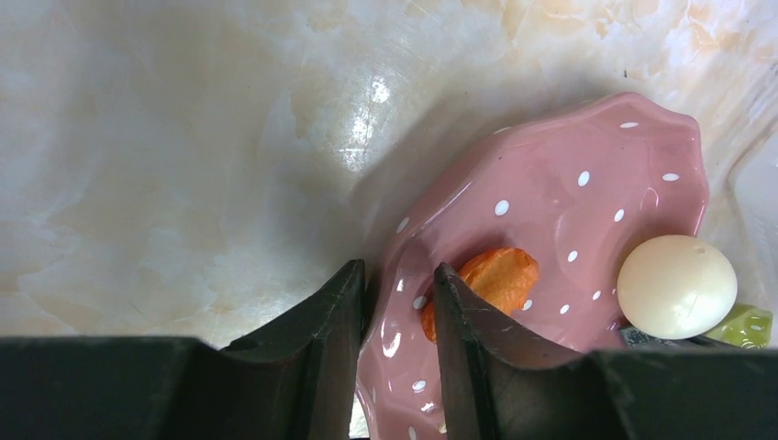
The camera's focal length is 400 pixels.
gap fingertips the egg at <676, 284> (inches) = 5.4
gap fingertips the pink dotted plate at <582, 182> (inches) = 3.7
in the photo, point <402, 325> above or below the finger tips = below
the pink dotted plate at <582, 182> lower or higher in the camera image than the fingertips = higher
